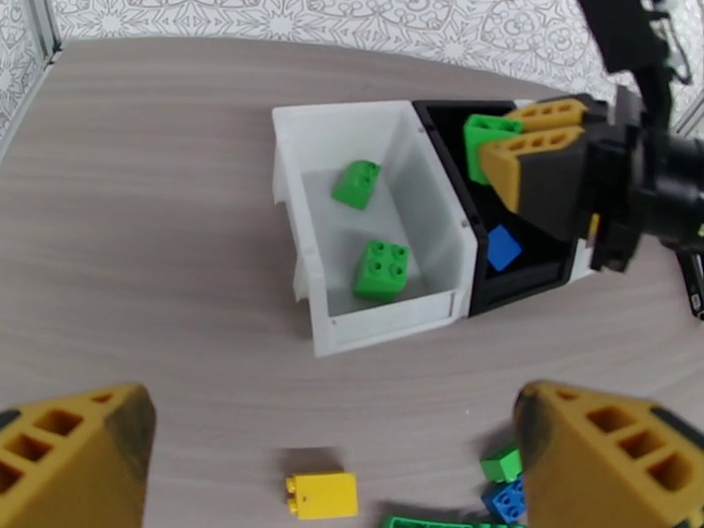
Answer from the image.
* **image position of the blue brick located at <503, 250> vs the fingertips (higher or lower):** higher
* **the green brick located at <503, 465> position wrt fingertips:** 128 millimetres right, then 189 millimetres down, then 67 millimetres forward
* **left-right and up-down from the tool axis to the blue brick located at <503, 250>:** 151 millimetres right, then 97 millimetres down
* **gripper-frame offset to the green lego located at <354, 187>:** 23 millimetres right, then 58 millimetres down, then 265 millimetres forward
